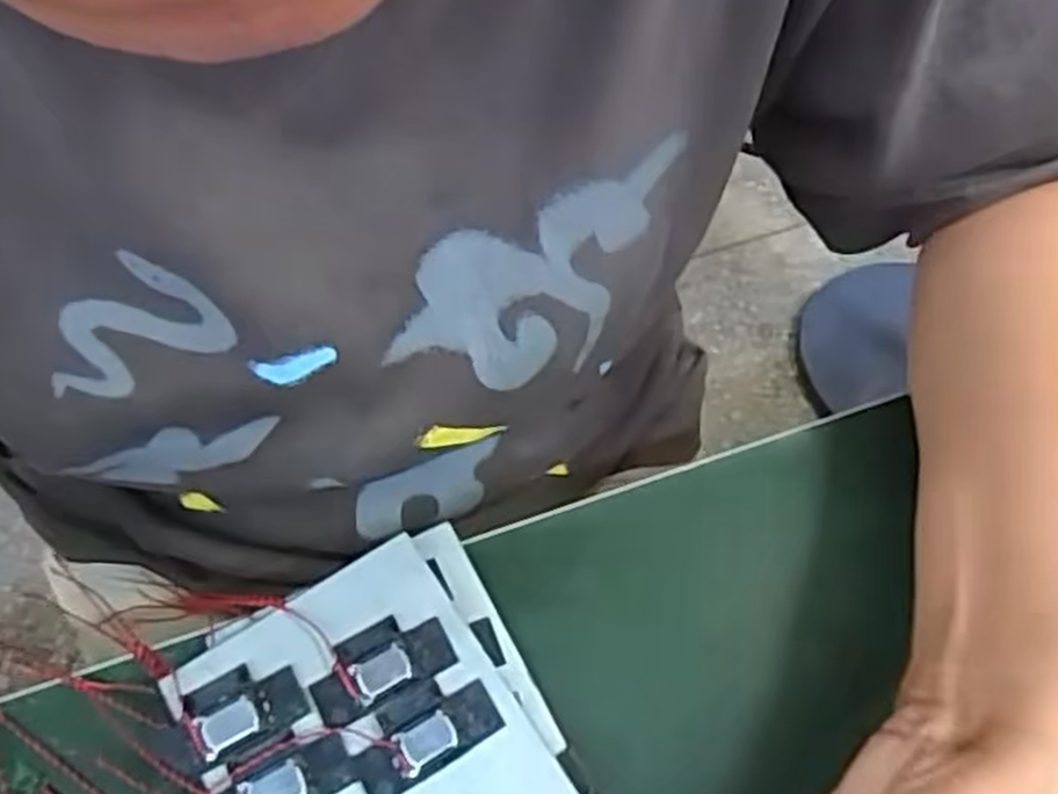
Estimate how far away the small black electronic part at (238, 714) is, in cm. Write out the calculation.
Opposite edges: (191, 732), (299, 685)
True size ≈ 3.2 cm
Size in pixels = √((299 - 191)² + (732 - 685)²) = 118 px
Focal length ≈ 930 px
Distance from the camera = focal length × true size / size in pixels = 930 × 3.2 / 118 = 25.2 cm
